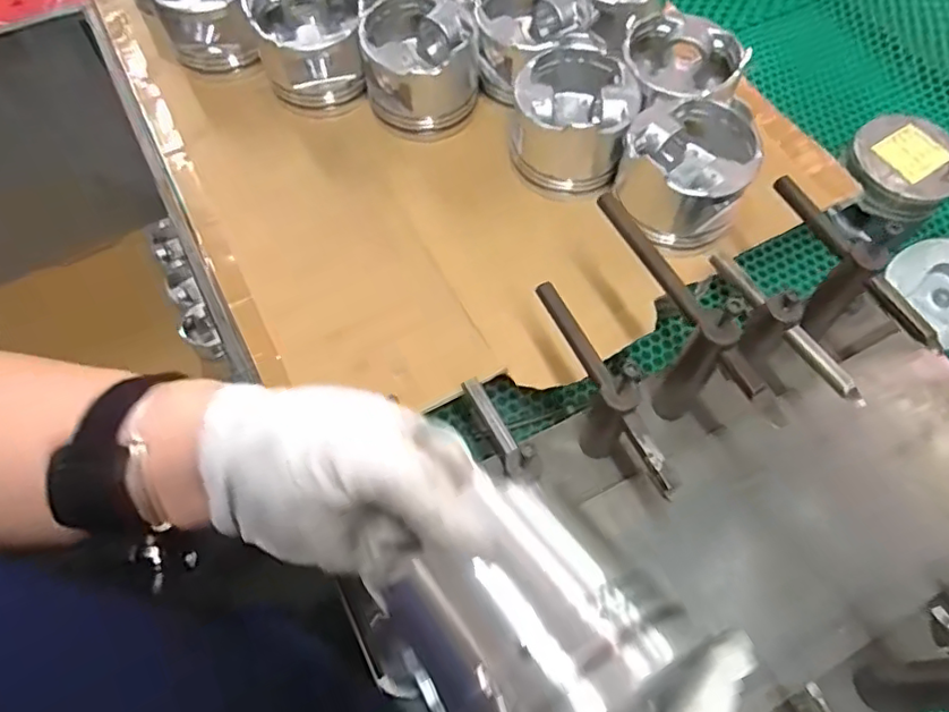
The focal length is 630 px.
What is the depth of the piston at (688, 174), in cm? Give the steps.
Edge pixels: (688, 99), (688, 251)
Actual size ~ 12.6 cm
Size in the image = 251 - 99 = 152 px
Depth = focal length * actual size / size in the image = 630 * 12.6 / 152 = 52.2 cm
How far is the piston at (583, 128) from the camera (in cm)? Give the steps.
Edge pixels: (575, 45), (575, 194)
Actual size ~ 12.7 cm
Size in the image = 194 - 45 = 149 px
Depth = focal length * actual size / size in the image = 630 * 12.7 / 149 = 53.7 cm
